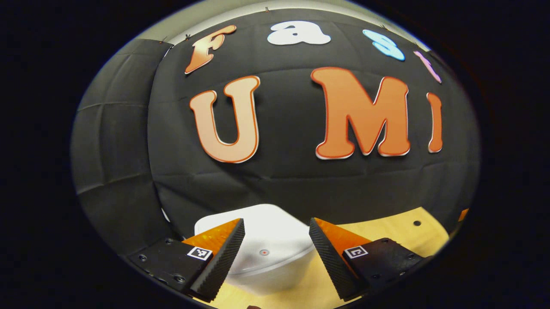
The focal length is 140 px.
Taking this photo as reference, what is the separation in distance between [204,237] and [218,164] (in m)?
0.463

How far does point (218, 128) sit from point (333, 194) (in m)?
0.501

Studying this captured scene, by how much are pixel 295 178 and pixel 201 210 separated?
0.554 metres

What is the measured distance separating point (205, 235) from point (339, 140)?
39.7 cm

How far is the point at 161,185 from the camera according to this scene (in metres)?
0.550

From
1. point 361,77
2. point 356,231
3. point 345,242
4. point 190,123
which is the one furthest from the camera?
point 190,123

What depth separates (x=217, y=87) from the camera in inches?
17.32

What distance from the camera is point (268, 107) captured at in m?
0.401

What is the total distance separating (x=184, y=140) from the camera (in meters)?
0.543

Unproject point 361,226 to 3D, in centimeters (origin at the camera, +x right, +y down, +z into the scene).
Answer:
(36.1, 33.5, 41.1)

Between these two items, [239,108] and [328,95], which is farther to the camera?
[239,108]

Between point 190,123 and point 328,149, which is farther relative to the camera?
point 190,123

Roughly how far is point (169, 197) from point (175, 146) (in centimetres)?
33.7

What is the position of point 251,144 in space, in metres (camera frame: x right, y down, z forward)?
(-0.078, -0.043, 0.441)

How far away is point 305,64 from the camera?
1.085ft

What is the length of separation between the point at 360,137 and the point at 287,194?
1.064 feet

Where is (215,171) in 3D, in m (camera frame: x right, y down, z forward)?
(-0.247, 0.074, 0.531)

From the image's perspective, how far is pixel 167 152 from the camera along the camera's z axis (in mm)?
530

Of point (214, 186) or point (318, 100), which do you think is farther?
point (214, 186)

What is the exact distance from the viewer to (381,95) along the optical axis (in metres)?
0.287

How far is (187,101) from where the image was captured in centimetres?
49.5

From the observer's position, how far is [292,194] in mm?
456

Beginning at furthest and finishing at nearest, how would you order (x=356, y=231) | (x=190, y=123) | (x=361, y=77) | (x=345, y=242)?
(x=190, y=123) > (x=356, y=231) > (x=361, y=77) > (x=345, y=242)
